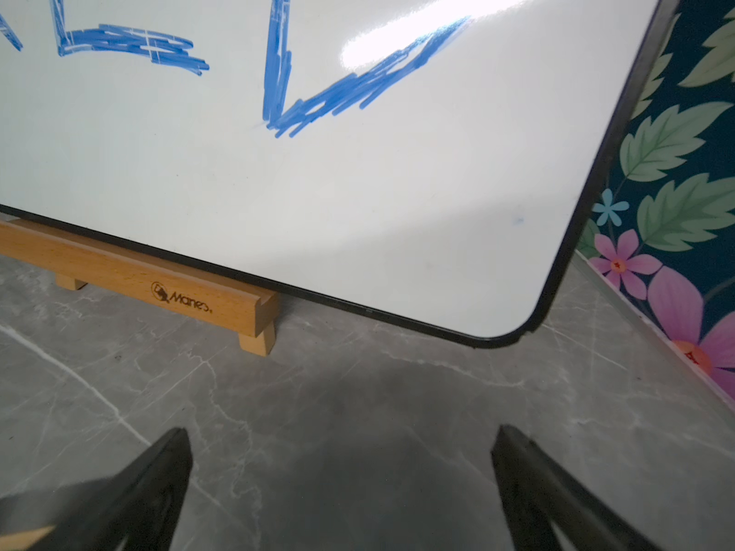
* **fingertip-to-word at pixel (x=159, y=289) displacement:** Left: 9.6 cm, then up: 0.4 cm, then forward: 8.1 cm.
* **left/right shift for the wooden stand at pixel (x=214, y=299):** Left: 6.2 cm.
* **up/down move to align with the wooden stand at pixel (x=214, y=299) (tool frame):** Up: 0.5 cm.
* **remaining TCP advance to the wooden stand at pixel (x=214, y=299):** 7.1 cm.
